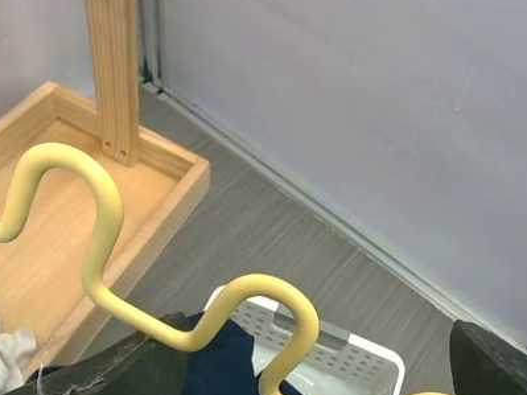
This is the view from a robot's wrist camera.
Input: Can you tell me whether moving the gripper 110 millimeters forward would leave its fingertips short of the white basket located at <349, 375>?
Output: yes
Input: From the white basket located at <349, 375>, is the gripper toward the right or left edge of the image?
Output: left
